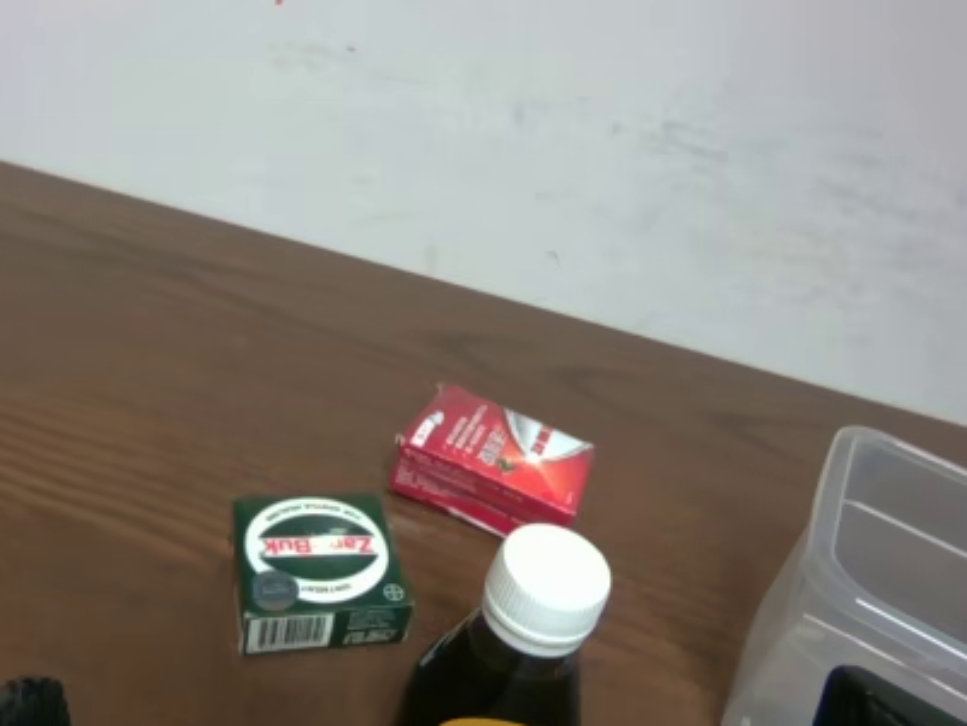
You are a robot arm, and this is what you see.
Query: How far is the container at (x=953, y=589) from where the picture was taken in centimeters?
Result: Around 31.1cm.
Query: will need to grip the dark green Zam-Buk box, how wide is it
I need it in centimeters.
Result: I'd put it at 6.0cm.
Query: how wide would u say the white cap is
I need it in centimeters.
Result: 2.8cm
